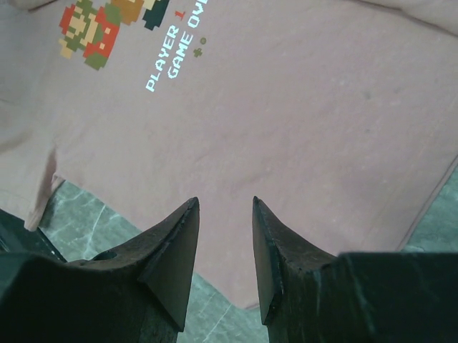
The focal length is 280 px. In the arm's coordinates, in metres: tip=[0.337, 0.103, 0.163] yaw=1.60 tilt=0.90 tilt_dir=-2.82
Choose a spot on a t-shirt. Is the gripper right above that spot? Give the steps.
T-shirt: at (312, 106)
Spot straight below the gripper: (280, 185)
Gap right in the image ≈ 0.031 m
Gap up in the image ≈ 0.078 m
Image right, in the arm's axes = (cos(yaw), sin(yaw)) = (cos(1.60), sin(1.60)) = (-0.029, 1.000)
Image up, in the arm's axes = (-sin(yaw), cos(yaw)) = (-1.000, -0.029)
Move = gap right * image right + gap up * image up = 0.031 * (-0.029, 1.000) + 0.078 * (-1.000, -0.029) = (-0.079, 0.029) m
Goal = tip + move = (0.337, 0.103) + (-0.079, 0.029) = (0.258, 0.132) m
Length of the move = sqrt((-0.079)^2 + 0.029^2) = 0.084 m
Lined up (within 0.02 m)? 0.084 >= 0.02, so no
